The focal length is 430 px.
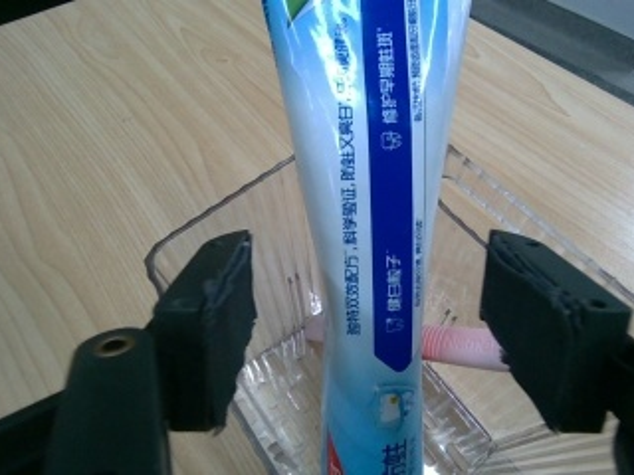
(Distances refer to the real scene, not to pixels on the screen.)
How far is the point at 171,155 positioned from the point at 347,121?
208 mm

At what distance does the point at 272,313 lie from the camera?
18.5 centimetres

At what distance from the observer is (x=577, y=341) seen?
66 millimetres

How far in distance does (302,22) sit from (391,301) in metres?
0.07

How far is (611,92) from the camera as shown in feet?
4.03

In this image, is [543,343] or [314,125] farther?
[314,125]

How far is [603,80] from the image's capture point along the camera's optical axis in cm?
125.8

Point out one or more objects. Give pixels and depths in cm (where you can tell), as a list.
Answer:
- toothpaste tube (363,198): 10.8 cm
- clear plastic holder (211,232)
- pink toothbrush (462,347): 13.3 cm

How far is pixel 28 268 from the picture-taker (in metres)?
0.24

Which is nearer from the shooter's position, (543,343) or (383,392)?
(543,343)

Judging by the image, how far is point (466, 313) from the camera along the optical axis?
15.8 cm

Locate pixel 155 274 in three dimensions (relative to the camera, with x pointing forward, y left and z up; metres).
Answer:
(0.114, 0.042, -0.010)

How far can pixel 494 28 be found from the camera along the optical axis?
142.0cm

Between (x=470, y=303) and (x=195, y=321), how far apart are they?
11.3cm

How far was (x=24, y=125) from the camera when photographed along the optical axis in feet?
1.00

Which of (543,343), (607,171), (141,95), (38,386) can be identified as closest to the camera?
(543,343)

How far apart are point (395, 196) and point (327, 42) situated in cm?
4.0

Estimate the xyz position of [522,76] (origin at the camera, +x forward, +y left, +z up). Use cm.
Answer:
(32.5, -15.8, 12.5)
